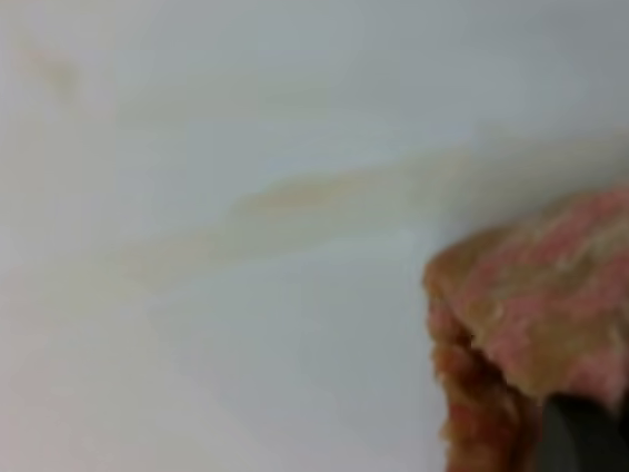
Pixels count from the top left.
> How far away from the viewer does the surface at [596, 43] sit?
(1) 6.1 inches
(2) 4.2 inches
(3) 2.9 inches
(4) 2.0 inches
(1) 6.1 inches
> How far away from the viewer does the surface at [598, 86] sit?
(1) 25.9 inches
(2) 12.6 inches
(3) 6.1 inches
(3) 6.1 inches
> How far away from the viewer does the surface at [161, 372] sit?
(1) 3.4 inches
(2) 7.2 inches
(2) 7.2 inches
